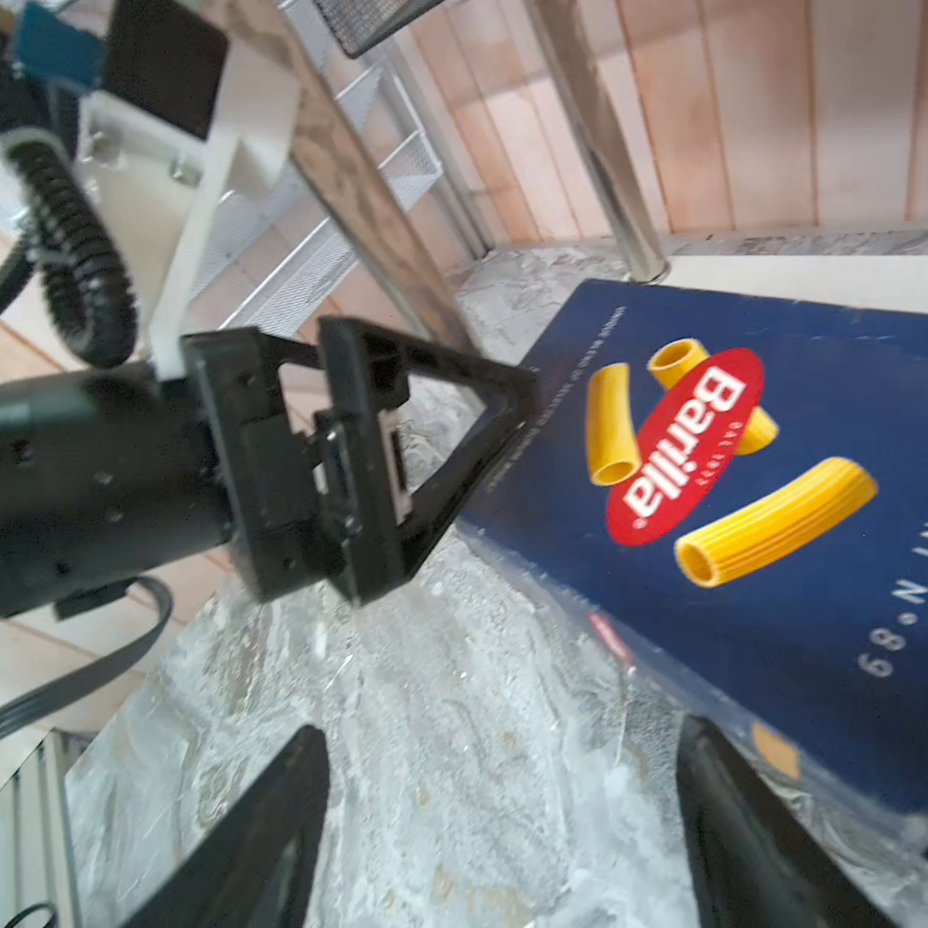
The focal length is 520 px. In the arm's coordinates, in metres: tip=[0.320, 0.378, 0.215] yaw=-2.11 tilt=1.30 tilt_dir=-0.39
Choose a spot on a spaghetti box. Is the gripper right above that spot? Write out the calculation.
Spaghetti box: at (805, 494)
Where the gripper would land: (615, 830)
Error right in the image ≈ 0.078 m
Error up in the image ≈ 0.075 m
Image right, in the arm's axes = (cos(yaw), sin(yaw)) = (cos(-2.11), sin(-2.11)) = (-0.513, -0.858)
Image up, in the arm's axes = (-sin(yaw), cos(yaw)) = (0.858, -0.513)
Move = error right × image right + error up × image up = 0.078 × (-0.513, -0.858) + 0.075 × (0.858, -0.513) = (0.024, -0.105) m
Target = tip + move = (0.320, 0.378) + (0.024, -0.105) = (0.344, 0.273) m
Distance to move = √(0.024² + (-0.105)²) = 0.108 m
Lined up (within 0.02 m)? 0.108 ≥ 0.02, so no
